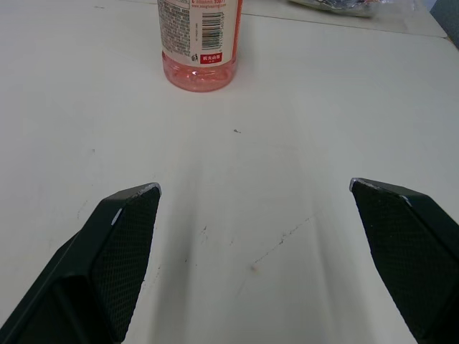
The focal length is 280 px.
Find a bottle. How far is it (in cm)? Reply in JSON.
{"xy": [199, 29], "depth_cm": 18.9}
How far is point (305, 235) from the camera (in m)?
0.16
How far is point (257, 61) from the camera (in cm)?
25.8
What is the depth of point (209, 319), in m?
0.13
